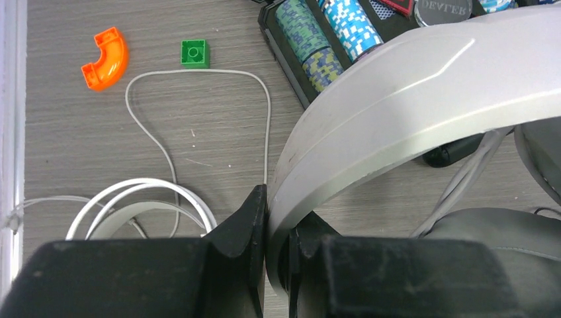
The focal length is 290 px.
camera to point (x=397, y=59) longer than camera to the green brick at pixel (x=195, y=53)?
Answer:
nope
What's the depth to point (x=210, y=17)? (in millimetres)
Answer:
391mm
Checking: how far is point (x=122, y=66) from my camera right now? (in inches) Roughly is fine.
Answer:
15in
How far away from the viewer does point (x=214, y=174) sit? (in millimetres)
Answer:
374mm
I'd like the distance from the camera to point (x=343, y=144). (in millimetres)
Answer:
80mm
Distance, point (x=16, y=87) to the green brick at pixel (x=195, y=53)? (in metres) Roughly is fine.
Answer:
0.27m
